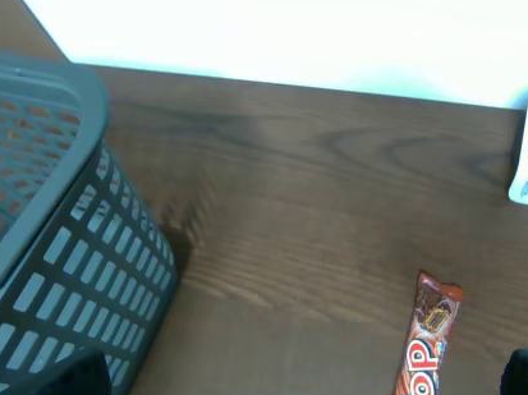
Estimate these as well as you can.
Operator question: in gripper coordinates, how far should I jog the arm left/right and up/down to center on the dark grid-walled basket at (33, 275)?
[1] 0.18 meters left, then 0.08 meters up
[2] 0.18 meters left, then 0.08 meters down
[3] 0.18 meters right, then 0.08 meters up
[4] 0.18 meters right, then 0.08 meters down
2
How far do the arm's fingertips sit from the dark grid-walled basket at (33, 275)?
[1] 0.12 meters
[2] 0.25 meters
2
